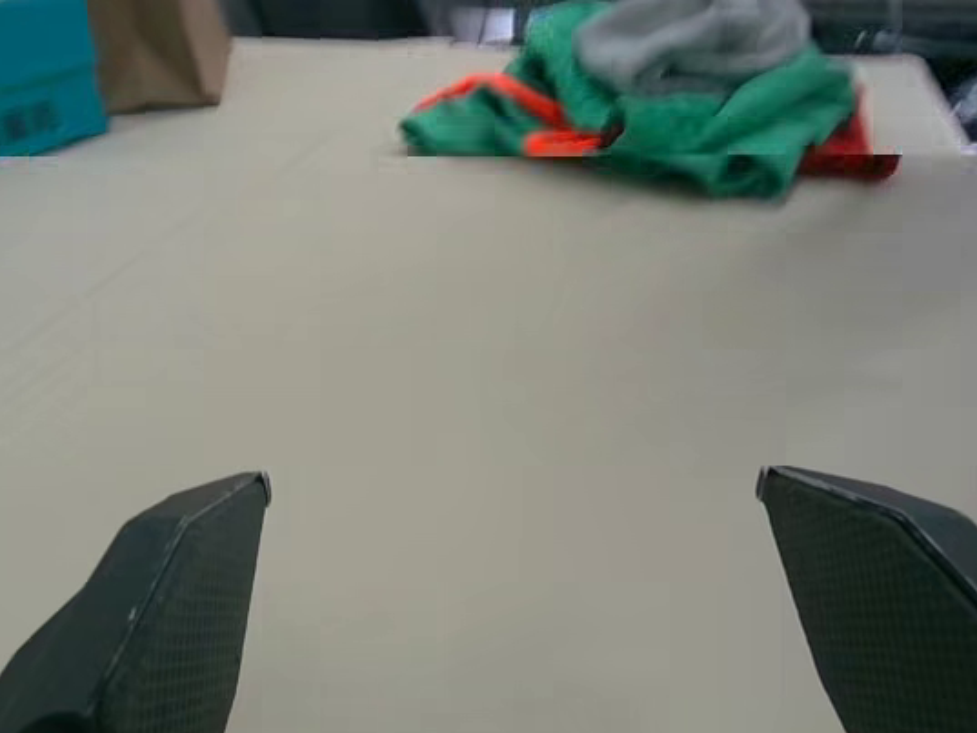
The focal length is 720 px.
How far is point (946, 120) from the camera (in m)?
0.485
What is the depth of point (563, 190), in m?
0.411
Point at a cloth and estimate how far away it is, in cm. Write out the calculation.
Pixel: (644, 46)
Opposite edges: (575, 47), (805, 47)
Size in pixels = 805 - 575 = 230 px
True size ≈ 13.0 cm
Depth = focal length × true size / size in pixels = 720 × 13.0 / 230 = 40.7 cm
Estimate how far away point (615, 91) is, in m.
0.397
